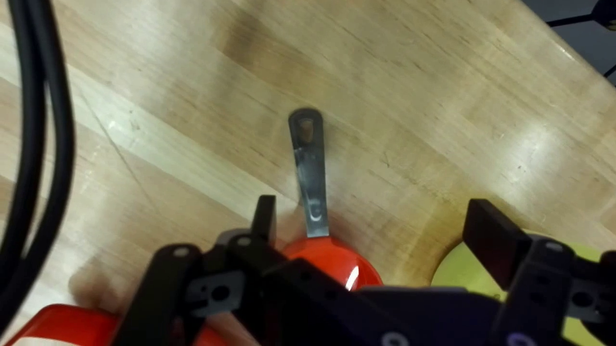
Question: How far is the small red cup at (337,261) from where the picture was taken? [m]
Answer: 0.209

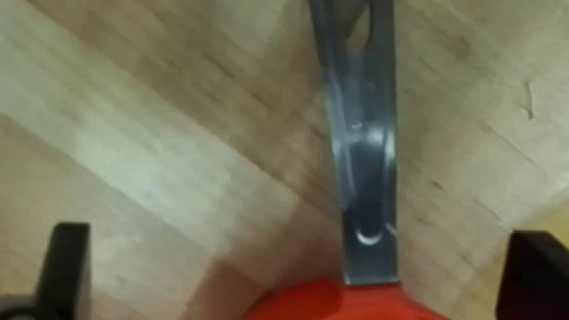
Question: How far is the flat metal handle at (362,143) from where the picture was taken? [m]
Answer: 0.185

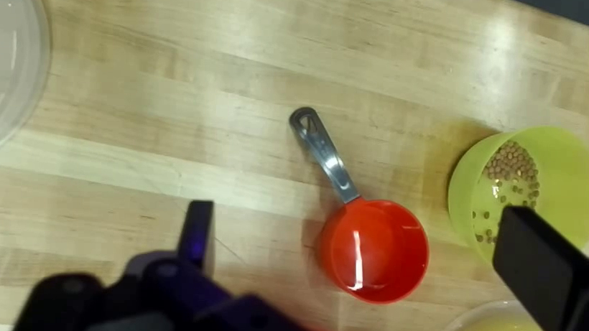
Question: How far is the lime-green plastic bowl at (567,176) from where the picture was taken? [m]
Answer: 0.441

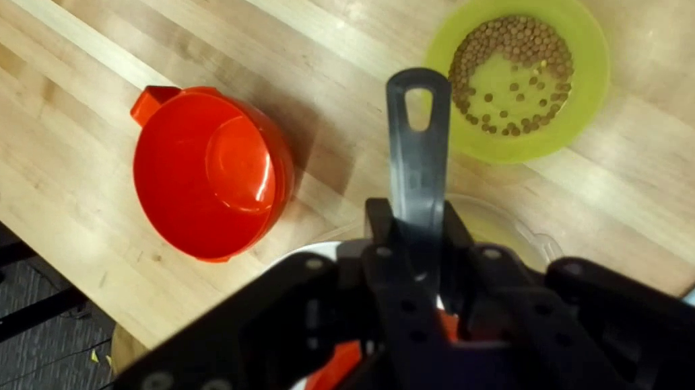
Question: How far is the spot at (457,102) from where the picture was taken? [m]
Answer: 0.386

